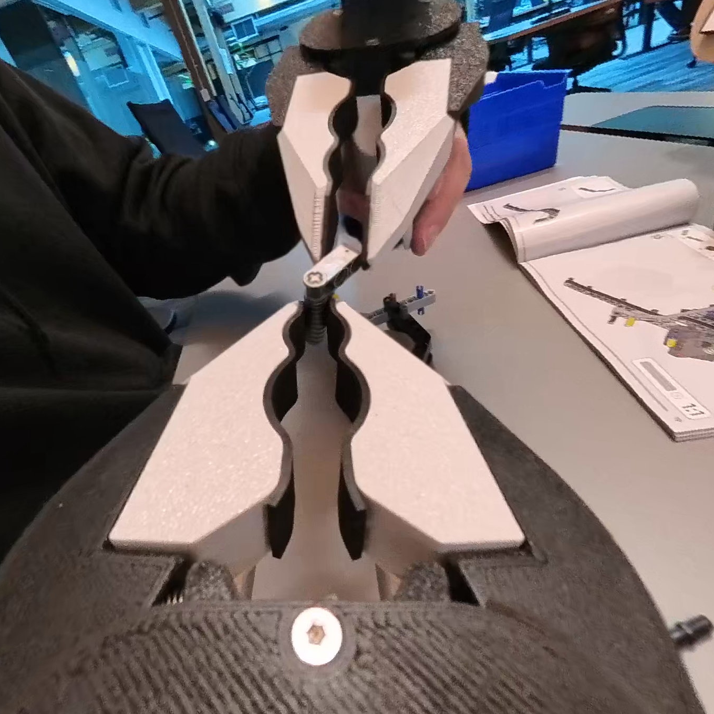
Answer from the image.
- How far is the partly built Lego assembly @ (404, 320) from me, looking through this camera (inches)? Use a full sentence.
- From the lens, the partly built Lego assembly @ (404, 320) is about 10.9 inches away.
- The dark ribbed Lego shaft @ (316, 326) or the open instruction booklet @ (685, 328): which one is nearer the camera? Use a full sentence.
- Comparing how far the dark ribbed Lego shaft @ (316, 326) and the open instruction booklet @ (685, 328) are from the camera, the nearer is the dark ribbed Lego shaft.
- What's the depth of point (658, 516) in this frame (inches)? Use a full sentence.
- From where the picture was taken, point (658, 516) is about 7.1 inches away.
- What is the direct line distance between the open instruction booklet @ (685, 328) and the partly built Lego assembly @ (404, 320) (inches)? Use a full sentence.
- The estimated distance from the partly built Lego assembly @ (404, 320) to the open instruction booklet @ (685, 328) is 6.2 inches.
